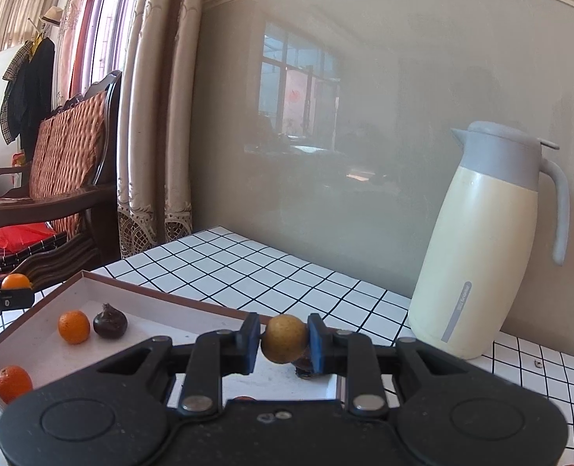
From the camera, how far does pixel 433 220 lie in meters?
0.404

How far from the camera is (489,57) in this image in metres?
0.288

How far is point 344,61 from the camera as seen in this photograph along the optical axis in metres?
0.423

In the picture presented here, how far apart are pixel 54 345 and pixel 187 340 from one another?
167 mm

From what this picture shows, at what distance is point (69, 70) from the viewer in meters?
1.248

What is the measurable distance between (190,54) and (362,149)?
420mm

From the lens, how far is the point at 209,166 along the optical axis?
0.650m

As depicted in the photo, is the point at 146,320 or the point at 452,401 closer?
the point at 452,401

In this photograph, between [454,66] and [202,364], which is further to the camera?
[454,66]

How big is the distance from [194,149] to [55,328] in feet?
1.713

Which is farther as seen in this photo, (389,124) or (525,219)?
(389,124)

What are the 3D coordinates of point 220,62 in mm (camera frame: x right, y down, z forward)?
(-148, -387, 567)

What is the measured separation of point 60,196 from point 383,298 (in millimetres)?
770

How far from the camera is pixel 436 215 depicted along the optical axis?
0.400 metres

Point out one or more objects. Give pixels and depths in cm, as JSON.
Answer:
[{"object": "yellow-brown round fruit", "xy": [284, 338], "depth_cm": 12.1}, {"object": "checked tablecloth", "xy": [291, 275], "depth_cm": 46.6}, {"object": "dark fruit", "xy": [110, 321], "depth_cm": 27.0}, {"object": "cream thermos jug", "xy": [486, 243], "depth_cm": 24.9}, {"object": "box", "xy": [161, 298], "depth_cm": 30.3}]

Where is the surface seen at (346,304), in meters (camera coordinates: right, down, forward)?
(0.084, 0.101, 0.400)

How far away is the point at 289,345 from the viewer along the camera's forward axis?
120mm

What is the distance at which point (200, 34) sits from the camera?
1.907 feet
